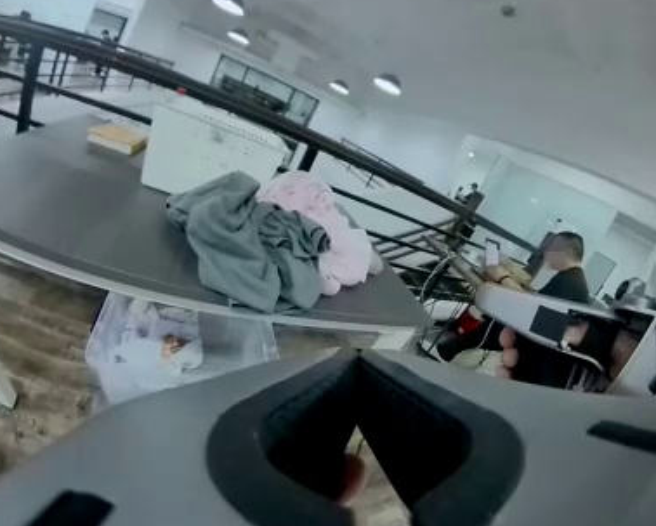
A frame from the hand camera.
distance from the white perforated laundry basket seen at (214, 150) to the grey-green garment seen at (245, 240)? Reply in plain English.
As the crow flies, the white perforated laundry basket seen at (214, 150) to the grey-green garment seen at (245, 240) is 11.5 in.
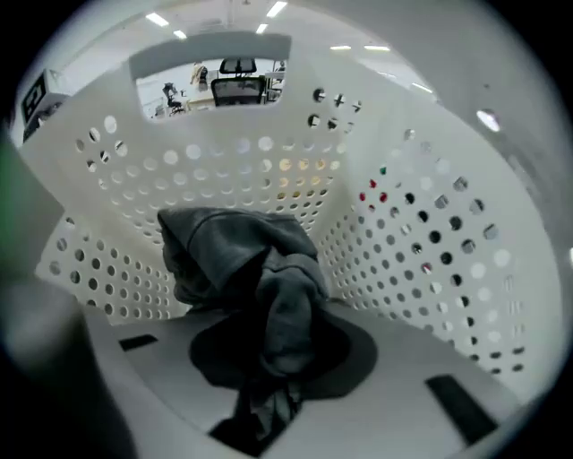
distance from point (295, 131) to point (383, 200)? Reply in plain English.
As the crow flies, point (295, 131) to point (383, 200) is 3.4 in.
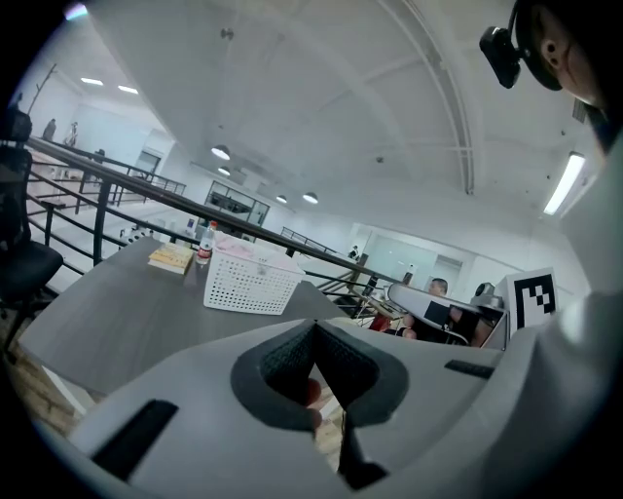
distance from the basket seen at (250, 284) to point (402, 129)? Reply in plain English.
As the crow flies, the basket seen at (250, 284) to point (402, 129) is 136.7 in.
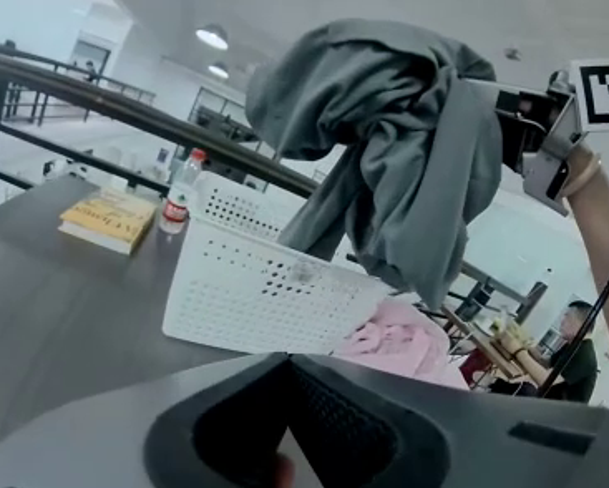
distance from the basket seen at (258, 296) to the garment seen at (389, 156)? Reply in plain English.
As the crow flies, the basket seen at (258, 296) to the garment seen at (389, 156) is 9.8 in.
